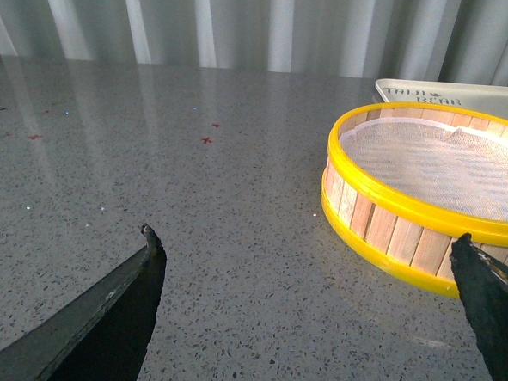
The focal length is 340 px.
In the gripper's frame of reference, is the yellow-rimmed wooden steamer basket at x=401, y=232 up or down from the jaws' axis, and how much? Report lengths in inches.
down 3.1 in
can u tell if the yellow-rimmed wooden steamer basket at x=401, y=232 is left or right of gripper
right
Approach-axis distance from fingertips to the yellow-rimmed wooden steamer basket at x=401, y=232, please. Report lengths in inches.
approx. 4.2 in
